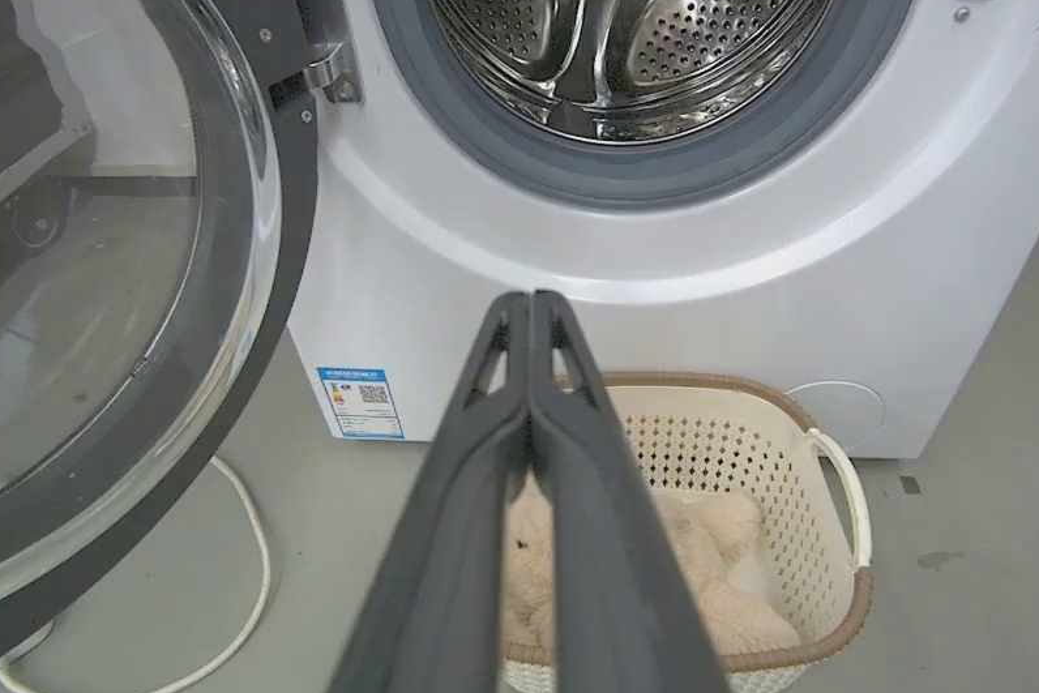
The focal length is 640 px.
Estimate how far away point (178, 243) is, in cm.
35.1
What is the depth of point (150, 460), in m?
0.286
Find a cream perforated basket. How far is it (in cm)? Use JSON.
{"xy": [723, 437], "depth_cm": 59.2}
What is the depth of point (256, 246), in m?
0.312
